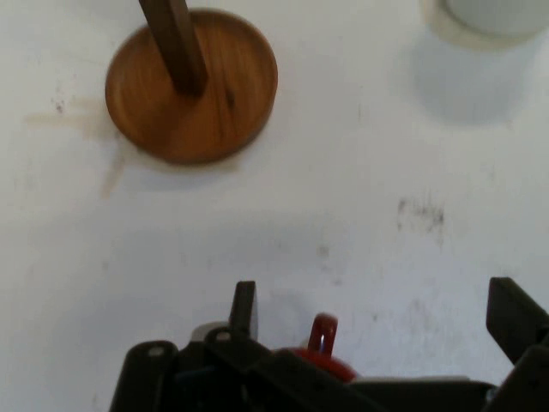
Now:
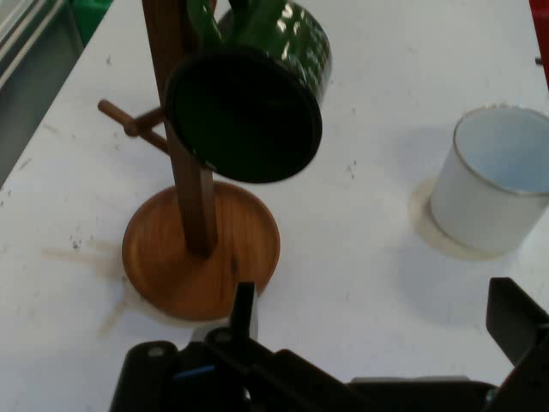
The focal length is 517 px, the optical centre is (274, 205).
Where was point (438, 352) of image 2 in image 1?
[465, 153]
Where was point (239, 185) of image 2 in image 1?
[221, 8]
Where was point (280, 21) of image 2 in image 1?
out of view
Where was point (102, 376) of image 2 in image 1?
[114, 232]
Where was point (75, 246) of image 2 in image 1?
[58, 108]
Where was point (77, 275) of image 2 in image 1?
[66, 137]
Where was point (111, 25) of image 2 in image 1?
out of view
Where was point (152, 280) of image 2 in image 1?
[144, 129]
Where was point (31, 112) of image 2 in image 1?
out of view
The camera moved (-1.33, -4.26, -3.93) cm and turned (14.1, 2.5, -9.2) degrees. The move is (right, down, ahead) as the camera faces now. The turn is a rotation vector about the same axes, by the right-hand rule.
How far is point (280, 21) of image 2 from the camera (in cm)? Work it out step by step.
Match in image 1: out of view, so can't triangulate
Depth by eye ≈ 28.8 cm
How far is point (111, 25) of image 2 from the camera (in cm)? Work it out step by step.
Match in image 1: out of view, so can't triangulate
Depth by eye ≈ 73.0 cm
